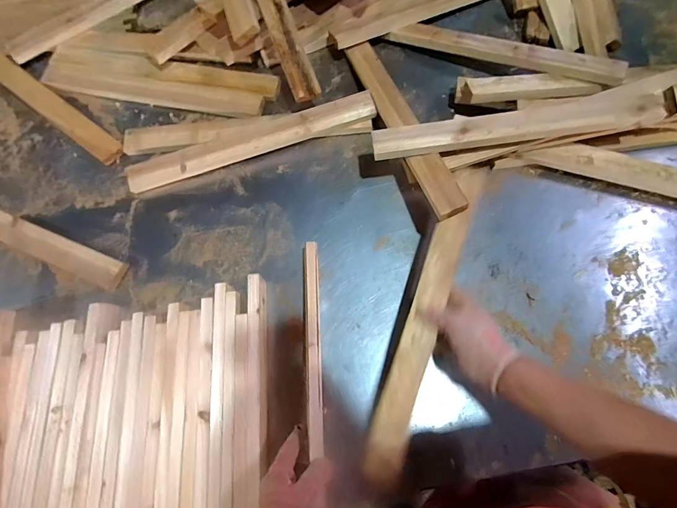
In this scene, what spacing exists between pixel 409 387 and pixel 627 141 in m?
0.68

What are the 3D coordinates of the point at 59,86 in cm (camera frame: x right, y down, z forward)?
(-61.3, -36.7, 79.4)

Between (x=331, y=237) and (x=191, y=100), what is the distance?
44.7 centimetres

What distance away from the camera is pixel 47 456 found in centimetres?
51.3

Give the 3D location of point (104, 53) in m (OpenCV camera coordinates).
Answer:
(-0.517, -0.441, 0.796)

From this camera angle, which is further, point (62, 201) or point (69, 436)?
point (62, 201)

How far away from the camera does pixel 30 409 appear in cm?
53.4

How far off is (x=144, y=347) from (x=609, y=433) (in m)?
0.62

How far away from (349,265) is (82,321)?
461 mm

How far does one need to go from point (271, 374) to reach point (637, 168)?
0.76 m

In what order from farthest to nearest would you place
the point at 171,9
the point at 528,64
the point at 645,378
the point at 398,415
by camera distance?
the point at 171,9
the point at 528,64
the point at 645,378
the point at 398,415

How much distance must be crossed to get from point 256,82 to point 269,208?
29.5cm

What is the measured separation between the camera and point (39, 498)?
497 millimetres

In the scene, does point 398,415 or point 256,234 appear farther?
point 256,234

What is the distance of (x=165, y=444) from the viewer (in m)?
0.51

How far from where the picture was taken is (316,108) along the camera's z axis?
0.69 meters

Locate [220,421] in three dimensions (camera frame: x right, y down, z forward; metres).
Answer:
(-0.176, 0.251, 0.512)

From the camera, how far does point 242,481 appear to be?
1.603 ft

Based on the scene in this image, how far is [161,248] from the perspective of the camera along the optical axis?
0.66 metres

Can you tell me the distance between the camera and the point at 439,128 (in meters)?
0.59

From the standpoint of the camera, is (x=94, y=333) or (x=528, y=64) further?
(x=528, y=64)

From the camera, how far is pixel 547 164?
66.6cm

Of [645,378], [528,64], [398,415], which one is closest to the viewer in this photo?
[398,415]
